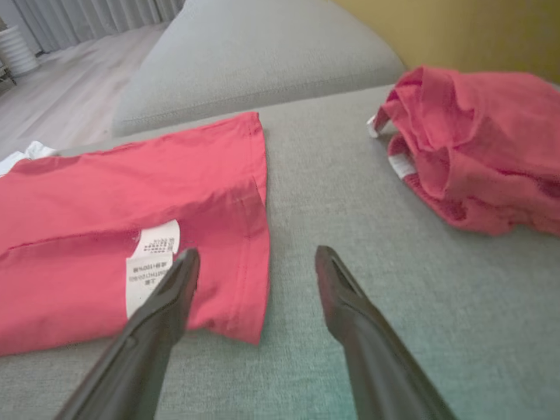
**I'm wondering how far the white care label at (150, 264) is from the red garment at (55, 193). A rough figure will do. Answer in a sentence.**
They're about 174 millimetres apart.

**Say the depth of the surface at (314, 399). A rough figure will do. Tell me briefly.**
Looks like 122 millimetres.

**Which of the white care label at (150, 264) and the surface at (101, 165) is at the front, depth-wise? Tell me briefly.**
The white care label at (150, 264), I think.

**Need depth of the red garment at (55, 193) from the camera. A rough figure will do. Tell me briefly.**
248 millimetres or so.

**What's the distance from my viewpoint to the surface at (129, 239)? A rough figure will do. Answer in a sentence.**
The depth is 183 millimetres.

**nearer the camera? the surface at (103, 76) or the surface at (300, 251)
Answer in a sentence.**
The surface at (300, 251) is closer.

